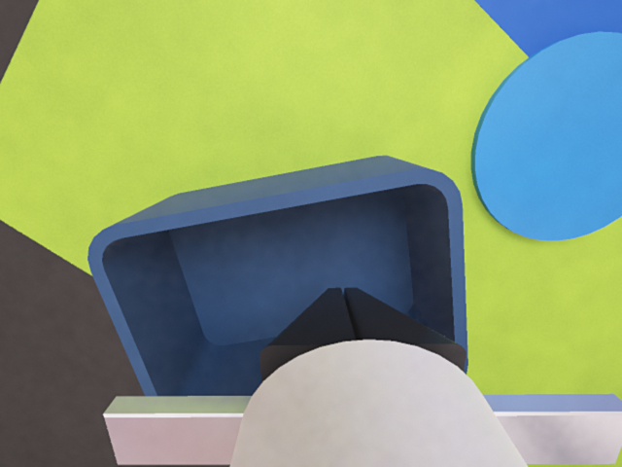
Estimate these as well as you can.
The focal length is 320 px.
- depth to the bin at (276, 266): 157 millimeters.
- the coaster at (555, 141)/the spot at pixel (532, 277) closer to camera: The coaster at (555, 141).
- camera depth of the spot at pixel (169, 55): 131 millimeters.
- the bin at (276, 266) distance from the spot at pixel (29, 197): 119 millimeters.
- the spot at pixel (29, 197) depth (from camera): 148 millimeters.
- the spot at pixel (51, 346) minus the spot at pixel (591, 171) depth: 964 millimeters.
